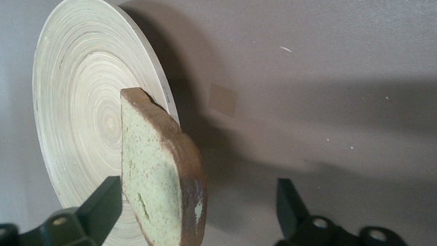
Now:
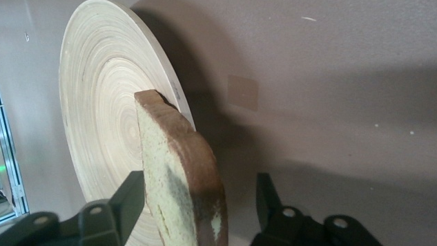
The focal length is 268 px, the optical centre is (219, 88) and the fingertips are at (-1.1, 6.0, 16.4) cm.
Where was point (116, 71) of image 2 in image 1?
[99, 64]
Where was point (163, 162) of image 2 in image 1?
[151, 157]
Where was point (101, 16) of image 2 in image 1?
[92, 12]
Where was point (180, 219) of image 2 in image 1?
[164, 206]
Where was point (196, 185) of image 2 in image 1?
[186, 179]
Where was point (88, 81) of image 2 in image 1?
[66, 69]
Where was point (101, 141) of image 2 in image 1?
[74, 128]
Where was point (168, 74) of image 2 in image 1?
[160, 79]
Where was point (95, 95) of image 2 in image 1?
[72, 84]
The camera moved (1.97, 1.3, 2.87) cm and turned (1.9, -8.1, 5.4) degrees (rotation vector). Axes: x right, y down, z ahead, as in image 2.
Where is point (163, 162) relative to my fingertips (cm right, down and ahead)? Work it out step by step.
Match in image 1: (151, 157)
Lens distortion: small
Corrected for the turn = (151, 157) rotated by (-1.9, 8.1, -5.4) degrees = (197, 169)
Disparity in x = 197 - 163 = 34 px
Pixels from centre = 197 - 219 = -22 px
Depth = (focal length * move right - pixels from centre * move ahead) / disparity = (268 * 1.97 - (-22) * 2.87) / 34 = (527.96 - (-63.14)) / 34 = 591.1 / 34 = 17.4 cm
Right of the camera = (x - centre x) * depth / focal length = (163 - 219) * 17.4 / 268 = -3.6 cm
Down from the camera = (y - centre y) * depth / focal length = (162 - 88) * 17.4 / 268 = 4.8 cm
Offset = (right, down, depth) - fingertips = (-3.6, 4.8, 17.4) - (-1.1, 6.0, 16.4) = (-2.5, -1.2, 1.0) cm
If I closed now, would that point be between the fingertips? maybe
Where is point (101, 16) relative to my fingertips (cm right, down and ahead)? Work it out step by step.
Match in image 1: (92, 12)
Lens distortion: small
Corrected for the turn = (92, 12) rotated by (-1.9, 8.1, -5.4) degrees = (131, 35)
Disparity in x = 131 - 101 = 30 px
Pixels from centre = 131 - 219 = -88 px
Depth = (focal length * move right - pixels from centre * move ahead) / disparity = (268 * 1.97 - (-88) * 2.87) / 30 = (527.96 - (-252.56)) / 30 = 780.52 / 30 = 26.0 cm
Right of the camera = (x - centre x) * depth / focal length = (101 - 219) * 26.0 / 268 = -11.4 cm
Down from the camera = (y - centre y) * depth / focal length = (16 - 88) * 26.0 / 268 = -7.0 cm
Offset = (right, down, depth) - fingertips = (-11.4, -7.0, 26.0) - (-1.1, 6.0, 16.4) = (-10.3, -13.0, 9.6) cm
If I closed now, would that point be between the fingertips? no
